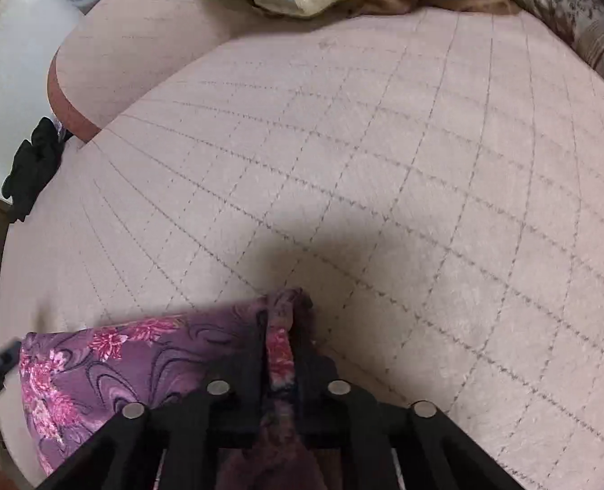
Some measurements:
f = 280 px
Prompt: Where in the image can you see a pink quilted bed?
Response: (371, 184)

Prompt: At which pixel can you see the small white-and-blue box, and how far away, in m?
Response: I'd need a view that shows the small white-and-blue box, and this one doesn't.

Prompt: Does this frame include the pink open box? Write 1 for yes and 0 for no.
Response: 0

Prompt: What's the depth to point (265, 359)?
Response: The camera is 0.090 meters from point (265, 359).

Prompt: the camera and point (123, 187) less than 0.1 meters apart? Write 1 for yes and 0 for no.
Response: 0

